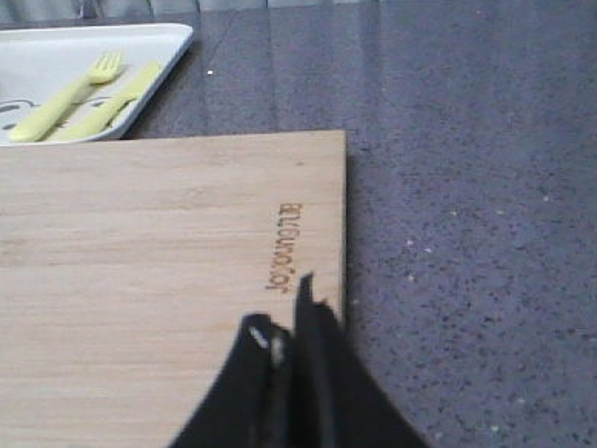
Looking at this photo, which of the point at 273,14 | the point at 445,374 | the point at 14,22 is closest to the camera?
the point at 445,374

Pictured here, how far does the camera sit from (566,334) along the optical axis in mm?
277

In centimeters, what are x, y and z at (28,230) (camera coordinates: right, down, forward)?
(-12.1, 0.3, 33.8)

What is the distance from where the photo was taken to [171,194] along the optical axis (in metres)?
0.36

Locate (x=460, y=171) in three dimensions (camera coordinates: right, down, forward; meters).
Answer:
(0.084, -0.027, 0.396)

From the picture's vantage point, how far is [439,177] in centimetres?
39.2

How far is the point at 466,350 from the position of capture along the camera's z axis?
0.27 m

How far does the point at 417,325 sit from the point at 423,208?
3.56 inches

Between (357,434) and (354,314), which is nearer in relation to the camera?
(357,434)

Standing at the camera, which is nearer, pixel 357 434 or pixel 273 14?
pixel 357 434

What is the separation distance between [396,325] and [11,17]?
2.121 ft

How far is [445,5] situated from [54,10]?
394 mm

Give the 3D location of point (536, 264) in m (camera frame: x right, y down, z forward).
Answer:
(0.097, 0.016, 0.317)

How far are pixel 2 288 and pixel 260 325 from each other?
0.716ft

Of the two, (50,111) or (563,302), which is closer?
(563,302)

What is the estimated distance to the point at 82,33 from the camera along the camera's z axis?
66.8 cm

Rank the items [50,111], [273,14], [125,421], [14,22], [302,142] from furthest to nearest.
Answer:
[14,22]
[273,14]
[50,111]
[302,142]
[125,421]

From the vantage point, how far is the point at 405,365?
26.8 centimetres

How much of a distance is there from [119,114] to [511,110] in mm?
254

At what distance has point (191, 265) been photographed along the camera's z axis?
0.991ft

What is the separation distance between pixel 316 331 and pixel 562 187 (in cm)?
30.0

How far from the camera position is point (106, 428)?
22.9 centimetres

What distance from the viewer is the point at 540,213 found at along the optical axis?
1.161 feet
